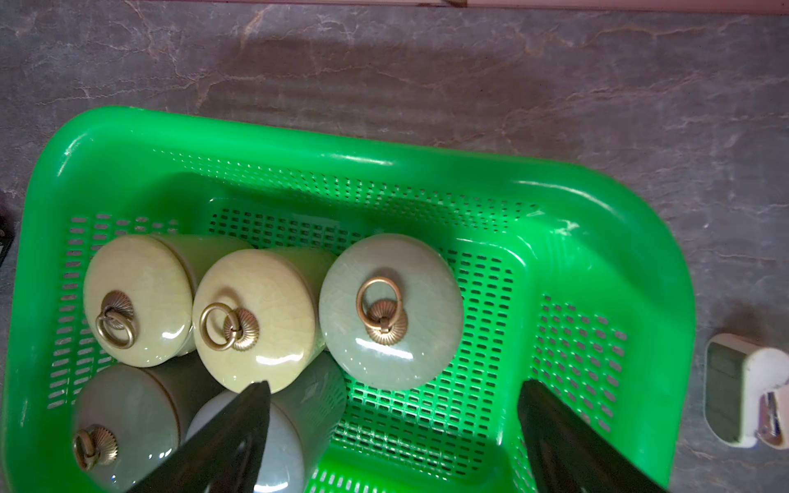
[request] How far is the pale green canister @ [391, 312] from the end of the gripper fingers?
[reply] 51 millimetres
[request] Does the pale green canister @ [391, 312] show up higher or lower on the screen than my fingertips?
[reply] higher
